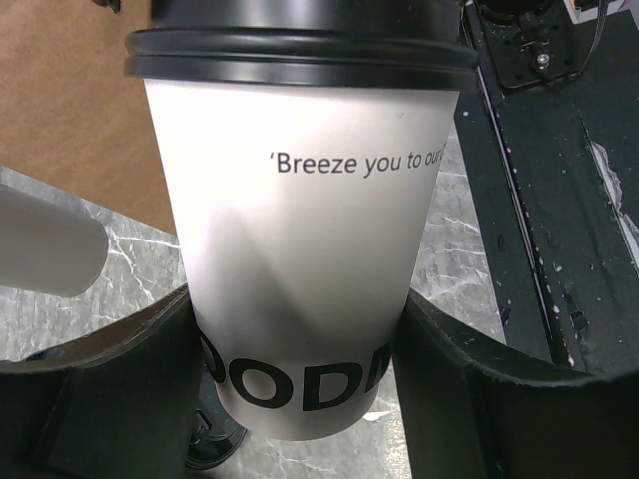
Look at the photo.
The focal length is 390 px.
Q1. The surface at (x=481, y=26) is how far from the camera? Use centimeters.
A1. 39.0 centimetres

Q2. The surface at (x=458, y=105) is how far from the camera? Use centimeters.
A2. 37.7 centimetres

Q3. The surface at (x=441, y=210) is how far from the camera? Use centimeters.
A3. 35.2 centimetres

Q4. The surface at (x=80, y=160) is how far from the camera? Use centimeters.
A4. 24.8 centimetres

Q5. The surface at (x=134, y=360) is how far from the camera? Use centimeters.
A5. 8.1 centimetres

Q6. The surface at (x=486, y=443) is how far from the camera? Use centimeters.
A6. 6.3 centimetres

